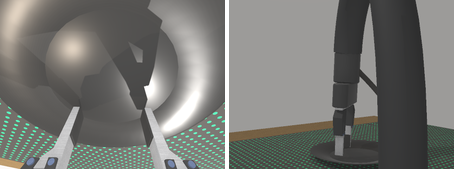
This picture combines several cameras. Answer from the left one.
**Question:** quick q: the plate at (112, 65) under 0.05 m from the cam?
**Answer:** no

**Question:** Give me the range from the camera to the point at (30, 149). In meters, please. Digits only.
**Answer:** 0.229

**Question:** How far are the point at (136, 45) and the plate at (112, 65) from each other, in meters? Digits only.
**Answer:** 0.027

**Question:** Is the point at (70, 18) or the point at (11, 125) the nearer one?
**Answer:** point at (70, 18)

